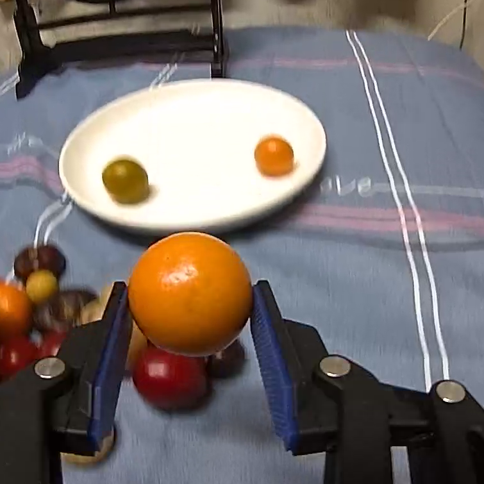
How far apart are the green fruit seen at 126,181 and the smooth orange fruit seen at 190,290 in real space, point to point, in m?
around 0.232 m
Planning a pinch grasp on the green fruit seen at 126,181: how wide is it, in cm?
around 3.7 cm
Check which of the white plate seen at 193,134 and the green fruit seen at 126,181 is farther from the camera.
the white plate
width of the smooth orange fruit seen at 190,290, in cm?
around 3.4 cm
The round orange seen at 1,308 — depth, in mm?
around 228 mm
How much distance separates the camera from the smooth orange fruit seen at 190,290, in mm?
around 101 mm
